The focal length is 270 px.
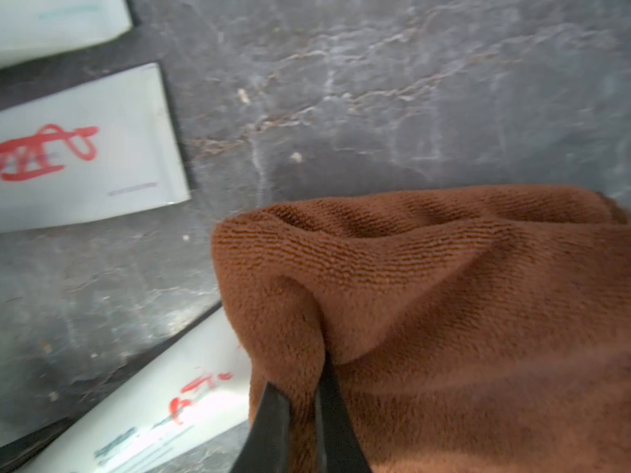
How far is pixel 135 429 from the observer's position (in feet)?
0.363

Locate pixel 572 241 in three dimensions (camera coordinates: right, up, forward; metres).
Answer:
(0.083, -0.001, 0.092)

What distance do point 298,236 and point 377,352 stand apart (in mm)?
47

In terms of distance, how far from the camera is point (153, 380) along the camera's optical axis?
11.4 cm

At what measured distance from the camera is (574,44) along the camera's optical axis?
10.0 centimetres

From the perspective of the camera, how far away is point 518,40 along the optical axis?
0.100 meters

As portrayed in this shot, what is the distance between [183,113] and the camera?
101 millimetres

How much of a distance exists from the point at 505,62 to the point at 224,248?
117mm

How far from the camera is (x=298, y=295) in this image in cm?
7.9

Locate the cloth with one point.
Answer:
(458,307)

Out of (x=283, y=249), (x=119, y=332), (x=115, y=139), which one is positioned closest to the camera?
(x=283, y=249)

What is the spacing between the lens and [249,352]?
0.250ft

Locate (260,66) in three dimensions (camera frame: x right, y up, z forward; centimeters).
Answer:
(-2.1, 6.1, 9.9)

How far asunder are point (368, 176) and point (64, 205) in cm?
12.3

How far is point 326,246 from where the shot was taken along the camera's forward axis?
79 millimetres

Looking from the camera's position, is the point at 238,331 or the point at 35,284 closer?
the point at 238,331

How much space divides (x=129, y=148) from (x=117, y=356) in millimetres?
90

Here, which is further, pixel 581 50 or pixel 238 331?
pixel 581 50
